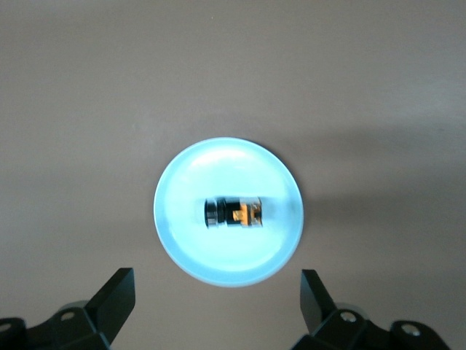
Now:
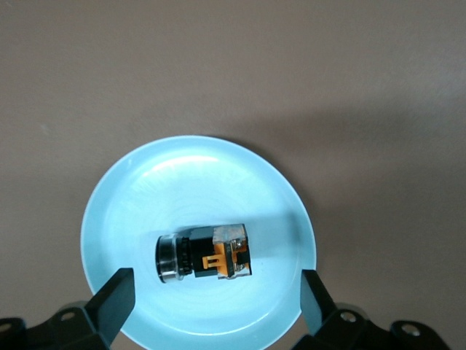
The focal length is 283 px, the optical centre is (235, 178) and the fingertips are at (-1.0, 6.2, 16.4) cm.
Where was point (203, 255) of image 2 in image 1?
[233, 210]
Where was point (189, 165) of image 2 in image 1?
[226, 157]
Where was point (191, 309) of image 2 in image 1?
[221, 249]
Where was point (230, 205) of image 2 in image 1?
[251, 183]
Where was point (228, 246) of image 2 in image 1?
[249, 207]
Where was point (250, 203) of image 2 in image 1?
[264, 183]
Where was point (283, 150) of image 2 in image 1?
[289, 152]
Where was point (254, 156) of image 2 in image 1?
[269, 154]
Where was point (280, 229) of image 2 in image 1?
[282, 201]
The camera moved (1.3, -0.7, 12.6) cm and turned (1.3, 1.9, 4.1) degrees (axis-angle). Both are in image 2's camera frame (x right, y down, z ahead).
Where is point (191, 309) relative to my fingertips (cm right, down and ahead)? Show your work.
In image 1: (221, 249)
Lens distortion: small
Corrected for the turn = (221, 249) rotated by (-1.3, -1.9, -4.1) degrees = (217, 257)
Shift in y = 257 - 309 = -52 px
Pixels from centre = 257 - 178 = 79 px
Depth = (focal length × move down - pixels from centre × move ahead) / shift = (283 × (-0.7) - 79 × 12.6) / (-52) = (-198.1 - 995.4) / (-52) = -1193.5 / (-52) = 23.0 cm
Right of the camera = (x - centre x) × depth / focal length = (191 - 235) × 23.0 / 283 = -3.6 cm
Down from the camera = (y - centre y) × depth / focal length = (309 - 178) × 23.0 / 283 = 10.6 cm
From the fingertips = (right, down, depth) - fingertips = (-3.6, 10.6, 23.0) - (-1.0, 6.2, 16.4) = (-2.6, 4.4, 6.6) cm
Would closing now pinch that exact spot? no
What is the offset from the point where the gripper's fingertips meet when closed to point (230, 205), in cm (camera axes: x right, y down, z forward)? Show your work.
In image 1: (251, 183)
Lens distortion: small
Corrected for the turn = (251, 183) rotated by (-1.3, -1.9, -4.1) degrees = (242, 189)
Shift in y = 189 - 205 = -16 px
Pixels from centre = 189 - 178 = 11 px
Depth = (focal length × move down - pixels from centre × move ahead) / shift = (283 × (-0.7) - 11 × 12.6) / (-16) = (-198.1 - 138.6) / (-16) = -336.7 / (-16) = 21.0 cm
Right of the camera = (x - centre x) × depth / focal length = (230 - 235) × 21.0 / 283 = -0.4 cm
Down from the camera = (y - centre y) × depth / focal length = (205 - 178) × 21.0 / 283 = 2.0 cm
From the fingertips = (right, down, depth) - fingertips = (-0.4, 2.0, 21.0) - (-1.0, 6.2, 16.4) = (0.6, -4.2, 4.6) cm
Would closing now pinch that exact spot? no
